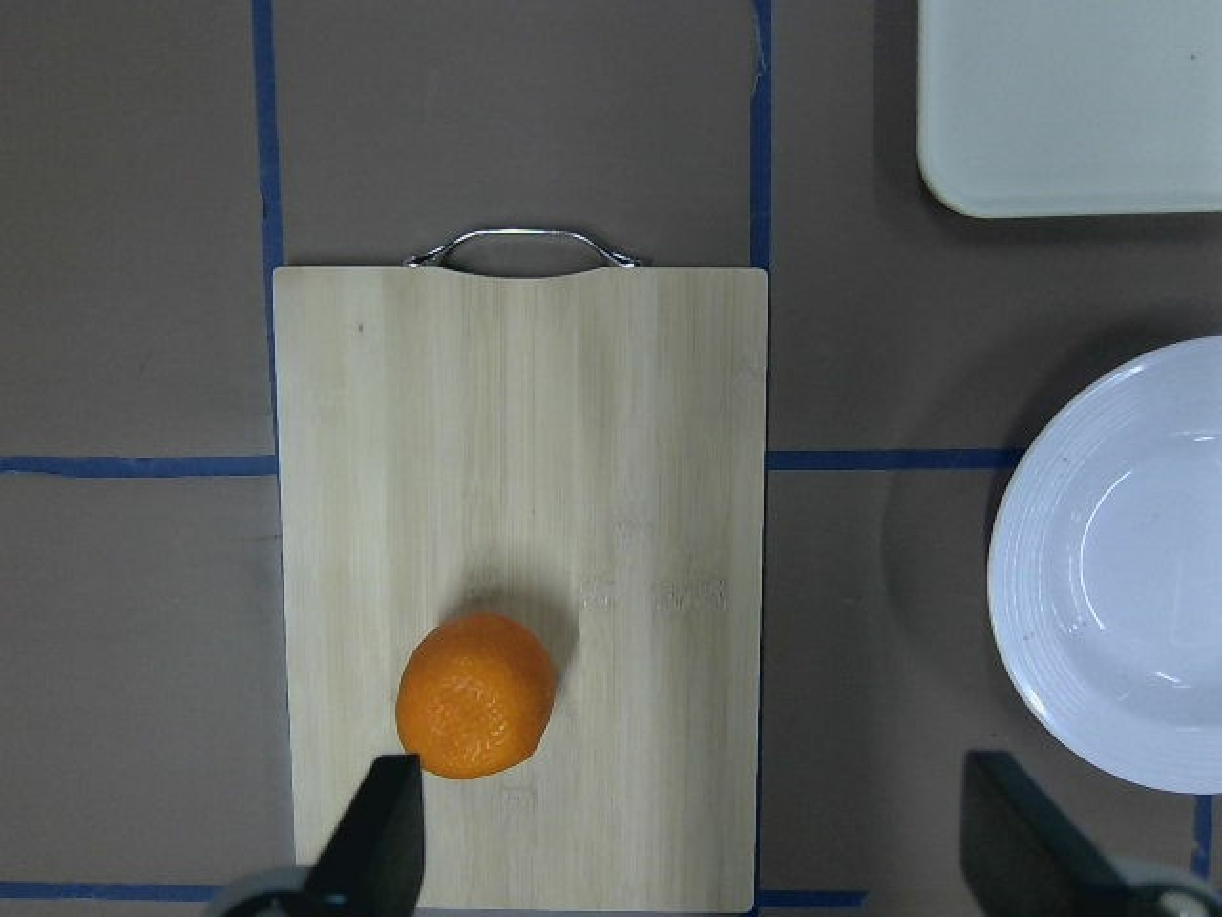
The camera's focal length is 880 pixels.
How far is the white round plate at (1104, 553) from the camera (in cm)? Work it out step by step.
True span ~ 19.1 cm
Edges: (1104, 377), (1104, 768)
Span in pixels = 768 - 377 = 391 px
Depth = focal length * true span / span in pixels = 880 * 19.1 / 391 = 43.0 cm
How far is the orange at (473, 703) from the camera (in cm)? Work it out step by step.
True span ~ 7.3 cm
Edges: (449, 776), (502, 616)
Span in pixels = sqrt((502 - 449)**2 + (776 - 616)**2) = 169 px
Depth = focal length * true span / span in pixels = 880 * 7.3 / 169 = 38.0 cm
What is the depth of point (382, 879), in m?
0.124
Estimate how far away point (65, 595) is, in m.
0.465
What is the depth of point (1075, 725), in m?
0.429
